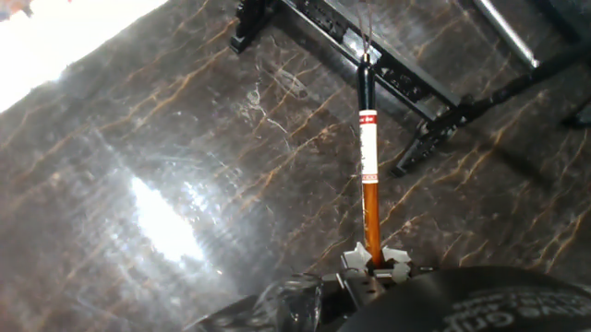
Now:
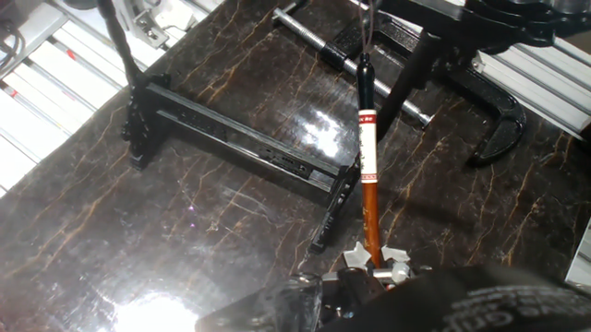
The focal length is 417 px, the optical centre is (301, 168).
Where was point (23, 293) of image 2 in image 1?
[112, 150]
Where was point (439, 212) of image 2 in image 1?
[522, 164]
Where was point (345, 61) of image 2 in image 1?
out of view
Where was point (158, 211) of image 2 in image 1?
[249, 99]
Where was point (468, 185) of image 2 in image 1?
[557, 144]
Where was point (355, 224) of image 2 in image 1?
[439, 157]
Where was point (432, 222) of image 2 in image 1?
[513, 173]
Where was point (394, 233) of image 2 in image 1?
[475, 174]
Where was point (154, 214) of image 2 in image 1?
[245, 101]
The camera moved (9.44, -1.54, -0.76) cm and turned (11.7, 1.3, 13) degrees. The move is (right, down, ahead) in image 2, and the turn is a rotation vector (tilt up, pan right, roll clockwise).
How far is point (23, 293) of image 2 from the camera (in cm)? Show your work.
Match in image 1: (112, 150)
Lens distortion: small
With the camera's turn undone = (112, 150) rotated by (-11.7, -1.3, -13) degrees = (107, 281)
Shift in x = 107 - 23 = 84 px
Pixels from centre = 107 - 301 = -194 px
Depth = (focal length * move right - pixels from centre * move ahead) / shift = (417 * 9.44 - (-194) * (-0.76)) / 84 = (3936.48 - 147.44) / 84 = 3789.04 / 84 = 45.1 cm
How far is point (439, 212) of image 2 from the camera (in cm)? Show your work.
Match in image 1: (522, 164)
Lens distortion: small
With the camera's turn undone = (522, 164) rotated by (-11.7, -1.3, -13) degrees = (515, 200)
Shift in x = 515 - 439 = 76 px
Pixels from centre = 515 - 301 = 214 px
Depth = (focal length * move right - pixels from centre * move ahead) / shift = (417 * 9.44 - 214 * (-0.76)) / 76 = (3936.48 - (-162.64)) / 76 = 4099.12 / 76 = 53.9 cm
